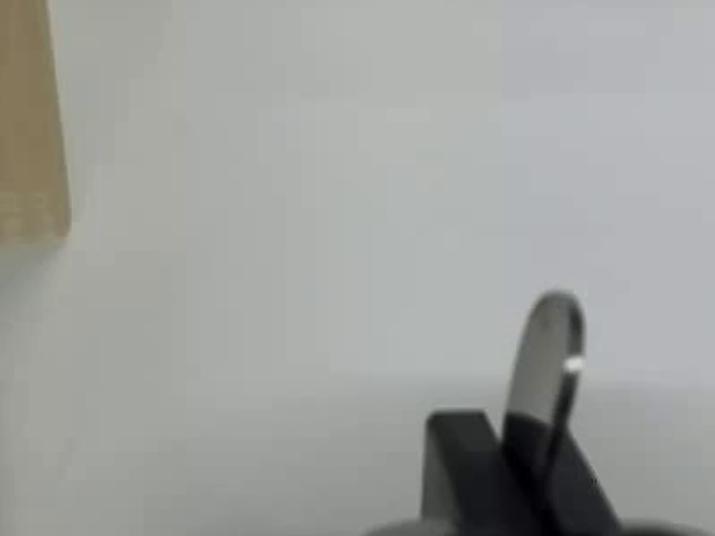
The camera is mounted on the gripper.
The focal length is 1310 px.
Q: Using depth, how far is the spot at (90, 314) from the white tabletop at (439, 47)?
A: It's about 85 millimetres.
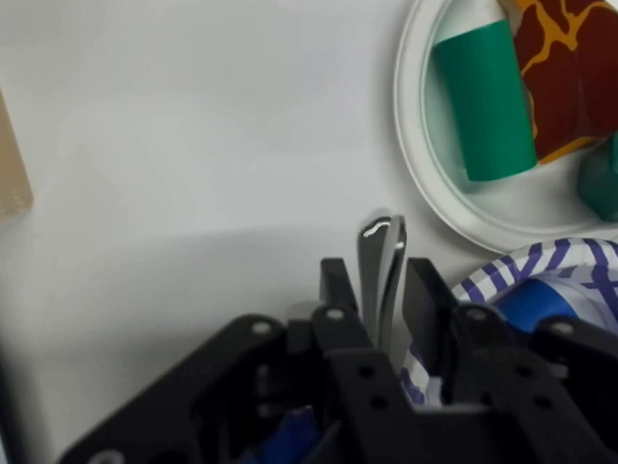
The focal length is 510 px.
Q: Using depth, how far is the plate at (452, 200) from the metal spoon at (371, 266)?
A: It's about 47 millimetres.
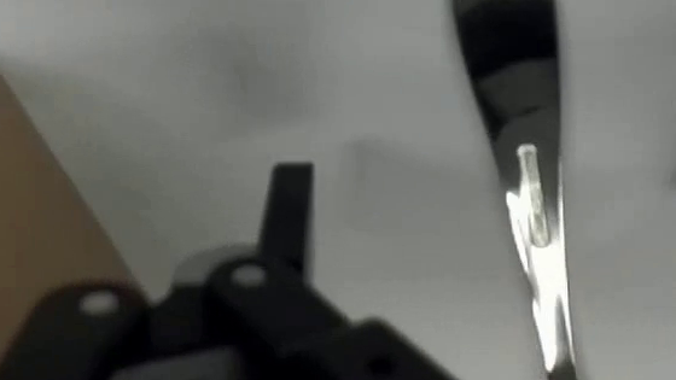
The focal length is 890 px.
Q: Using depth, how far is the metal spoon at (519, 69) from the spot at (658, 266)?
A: It's about 55 millimetres.
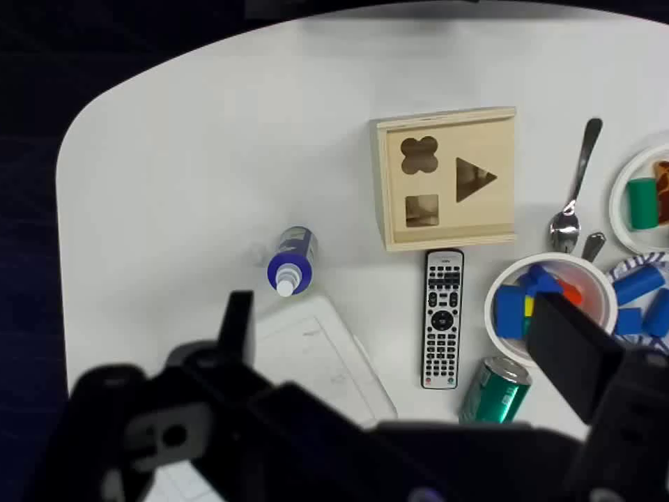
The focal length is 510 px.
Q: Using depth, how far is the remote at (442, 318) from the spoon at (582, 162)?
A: It's about 267 millimetres.
